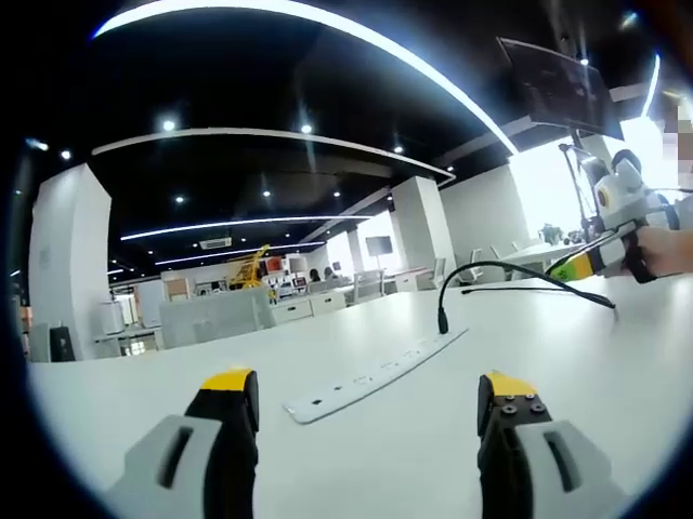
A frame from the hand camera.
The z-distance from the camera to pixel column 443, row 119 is 2.78 meters.
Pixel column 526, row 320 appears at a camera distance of 0.30 meters.
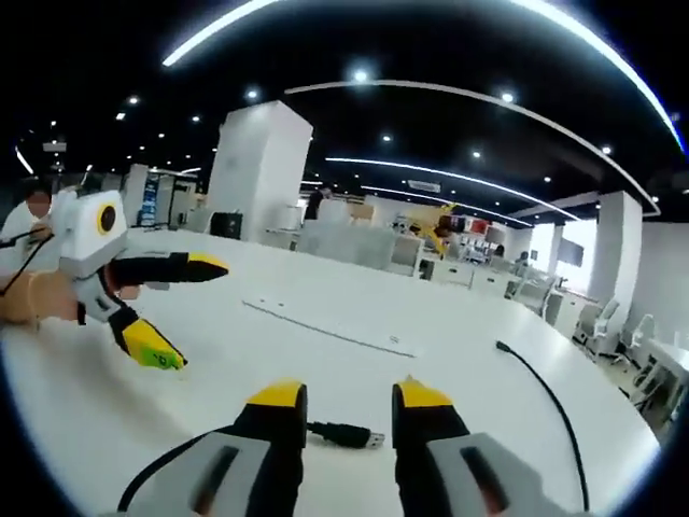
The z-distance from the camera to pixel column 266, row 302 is 0.39 meters.
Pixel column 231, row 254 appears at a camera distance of 0.75 meters.
